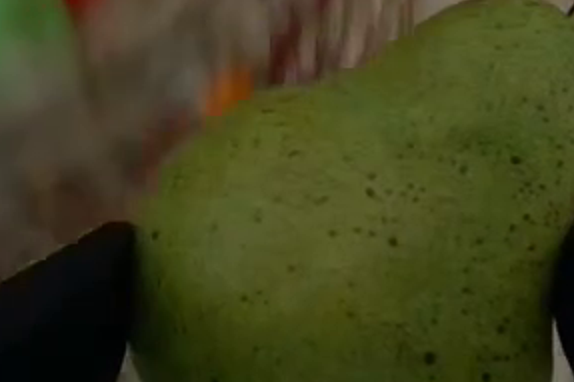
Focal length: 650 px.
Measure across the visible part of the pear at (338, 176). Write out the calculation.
Real size ≈ 5.9 cm
Endpoints: (191, 139), (567, 234)
Apparent size = √((567 − 191)² + (234 − 139)²) = 388 px
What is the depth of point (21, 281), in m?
0.080
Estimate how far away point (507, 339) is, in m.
0.091
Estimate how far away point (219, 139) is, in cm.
10.0
